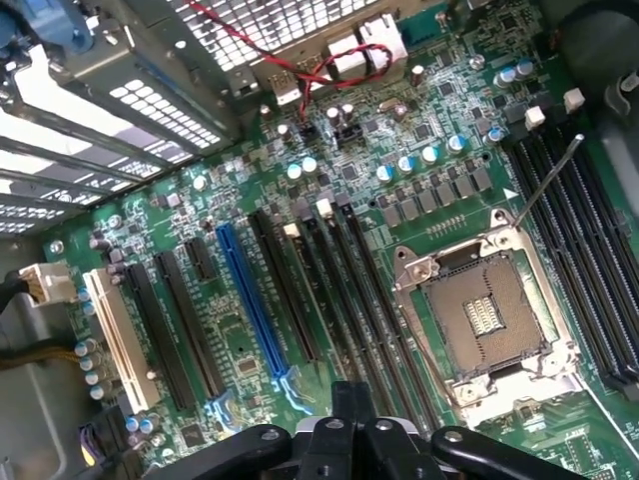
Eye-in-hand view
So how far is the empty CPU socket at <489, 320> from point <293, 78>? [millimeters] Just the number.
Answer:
170
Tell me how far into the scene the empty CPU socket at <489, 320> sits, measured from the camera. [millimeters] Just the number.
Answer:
216
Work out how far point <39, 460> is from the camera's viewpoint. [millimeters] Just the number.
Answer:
201
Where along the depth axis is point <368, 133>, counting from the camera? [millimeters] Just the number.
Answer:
223
